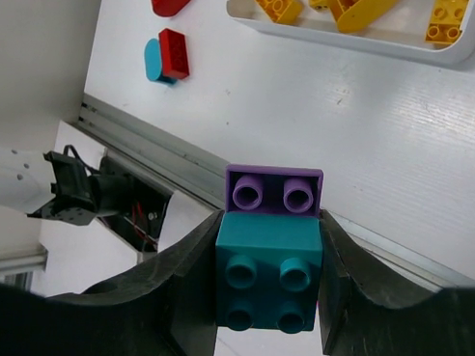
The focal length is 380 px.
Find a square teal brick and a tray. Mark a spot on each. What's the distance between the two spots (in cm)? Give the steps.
Square teal brick: pixel (269, 254), depth ≈ 10.9 cm
Tray: pixel (396, 36), depth ≈ 34.9 cm
Difference in the image plane ≈ 18.2 cm
Depth difference = 34.9 - 10.9 = 24.0 cm
Distance = sqrt(difference in the image plane^2 + depth difference^2) = sqrt(18.2^2 + 24.0^2) = 30.1 cm
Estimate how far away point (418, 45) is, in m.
0.34
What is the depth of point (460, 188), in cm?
31.6
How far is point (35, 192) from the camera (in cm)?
44.0
